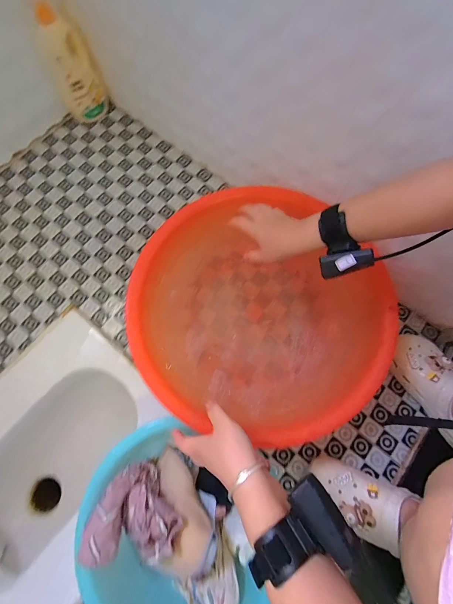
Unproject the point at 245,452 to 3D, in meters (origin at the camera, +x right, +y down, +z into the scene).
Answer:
(0.021, 0.166, 0.298)

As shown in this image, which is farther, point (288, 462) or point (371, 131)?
point (288, 462)

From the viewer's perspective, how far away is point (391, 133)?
359 mm

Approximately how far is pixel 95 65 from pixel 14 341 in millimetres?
663

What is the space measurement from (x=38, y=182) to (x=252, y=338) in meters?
0.66

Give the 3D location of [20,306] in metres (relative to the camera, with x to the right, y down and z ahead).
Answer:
(-0.456, 0.010, 0.595)

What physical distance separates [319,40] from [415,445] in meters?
0.66

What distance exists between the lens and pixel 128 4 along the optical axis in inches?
17.78

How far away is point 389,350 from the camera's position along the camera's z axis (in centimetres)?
44.2

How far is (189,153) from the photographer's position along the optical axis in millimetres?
677

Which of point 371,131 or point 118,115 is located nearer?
point 371,131

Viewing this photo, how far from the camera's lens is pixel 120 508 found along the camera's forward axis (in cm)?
38.8

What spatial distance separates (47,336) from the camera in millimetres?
578

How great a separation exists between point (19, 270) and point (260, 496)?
0.68 meters

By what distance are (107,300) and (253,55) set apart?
51.3 centimetres

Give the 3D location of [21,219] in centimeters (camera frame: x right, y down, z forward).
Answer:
(-49.8, -20.0, 65.3)

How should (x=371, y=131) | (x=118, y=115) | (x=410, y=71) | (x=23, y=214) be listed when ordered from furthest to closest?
1. (x=118, y=115)
2. (x=23, y=214)
3. (x=371, y=131)
4. (x=410, y=71)

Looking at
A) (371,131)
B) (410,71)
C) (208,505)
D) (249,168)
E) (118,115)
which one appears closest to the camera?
(410,71)

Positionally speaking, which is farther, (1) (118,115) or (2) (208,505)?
(1) (118,115)

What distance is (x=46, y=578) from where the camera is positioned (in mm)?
522

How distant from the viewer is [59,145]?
702mm

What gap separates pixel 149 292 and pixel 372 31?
1.534 feet

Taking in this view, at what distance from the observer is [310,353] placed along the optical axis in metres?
0.51
